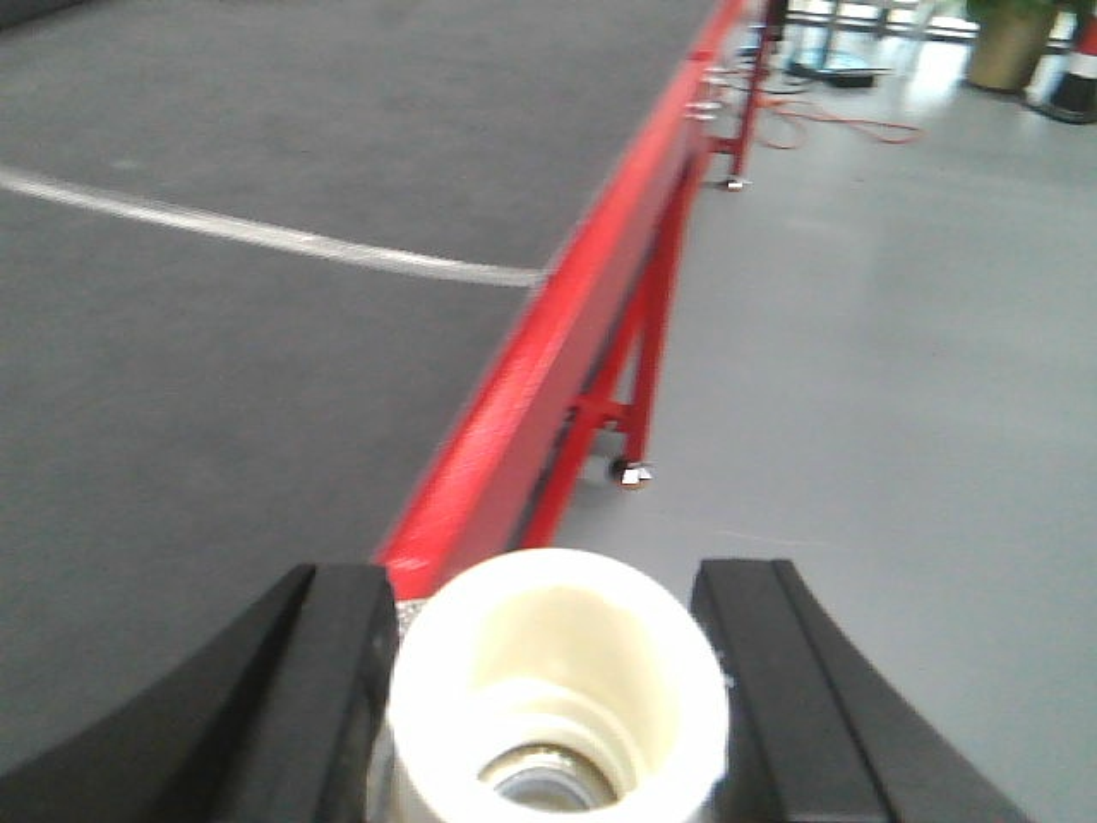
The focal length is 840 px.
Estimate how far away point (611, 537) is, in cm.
190.4
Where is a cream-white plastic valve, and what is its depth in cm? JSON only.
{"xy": [557, 659], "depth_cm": 11.1}
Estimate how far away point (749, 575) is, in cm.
11.0
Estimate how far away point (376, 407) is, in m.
0.55
